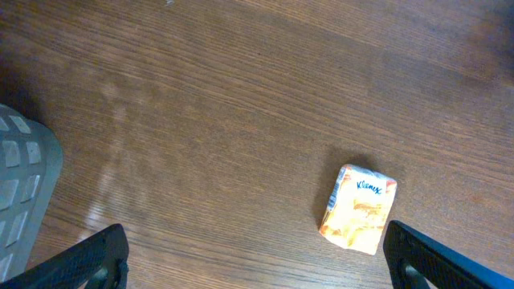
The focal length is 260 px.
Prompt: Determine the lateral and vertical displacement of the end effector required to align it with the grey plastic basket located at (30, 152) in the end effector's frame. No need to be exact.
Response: left by 7 inches and down by 1 inch

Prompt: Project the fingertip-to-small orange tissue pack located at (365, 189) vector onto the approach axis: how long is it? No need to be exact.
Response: 5 inches

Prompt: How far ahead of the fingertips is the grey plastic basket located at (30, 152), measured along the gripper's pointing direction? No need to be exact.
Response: 4 inches

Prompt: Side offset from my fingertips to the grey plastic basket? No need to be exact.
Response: left by 7 inches

